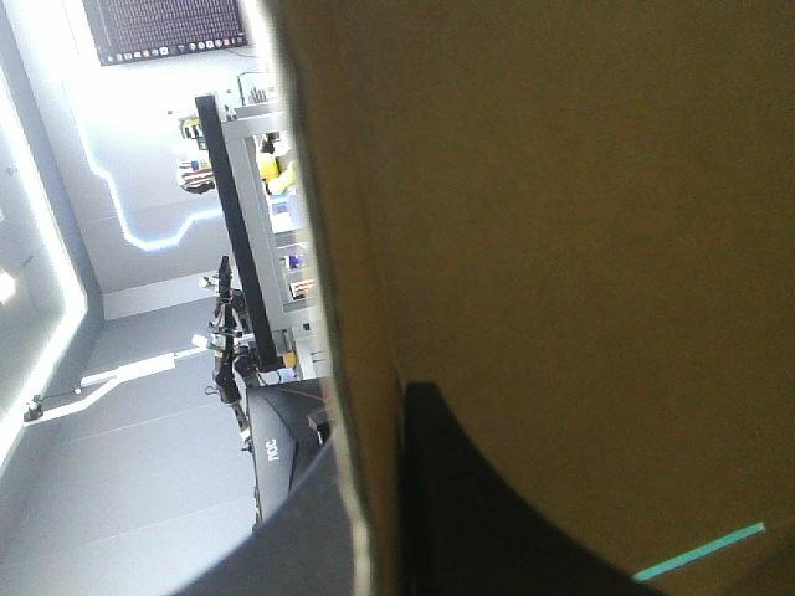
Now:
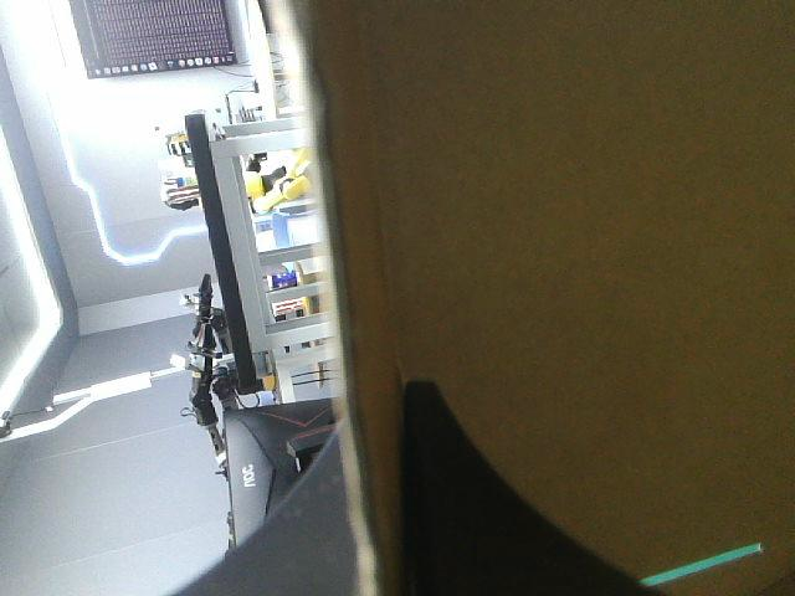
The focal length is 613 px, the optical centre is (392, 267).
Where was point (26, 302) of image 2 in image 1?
[52, 289]
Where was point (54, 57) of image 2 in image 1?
[66, 46]
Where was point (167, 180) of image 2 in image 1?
[181, 164]
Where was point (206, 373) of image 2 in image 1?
[228, 352]
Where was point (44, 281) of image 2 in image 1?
[67, 268]
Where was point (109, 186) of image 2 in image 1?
[127, 173]
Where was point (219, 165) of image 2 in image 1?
[231, 146]
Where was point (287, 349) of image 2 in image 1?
[306, 327]
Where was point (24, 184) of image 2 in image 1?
[43, 173]
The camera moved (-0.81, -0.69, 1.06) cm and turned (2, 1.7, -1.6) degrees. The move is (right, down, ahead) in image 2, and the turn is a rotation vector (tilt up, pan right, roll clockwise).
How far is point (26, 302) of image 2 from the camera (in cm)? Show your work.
Same point in image 1: (52, 289)
Lens distortion: small
Without the rotation = (52, 289) rotated by (-2, -1.7, 1.6) degrees = (26, 301)
Parallax in y = 301 − 302 = -1 px, too small to triangulate
Depth by eye ≈ 367.3 cm
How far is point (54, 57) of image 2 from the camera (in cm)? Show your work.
Same point in image 1: (66, 46)
Lens distortion: small
Without the rotation = (66, 46) rotated by (-2, -1.7, 1.6) degrees = (53, 57)
Parallax in x = 53 − 54 = -1 px, too small to triangulate
Depth by eye ≈ 360.9 cm
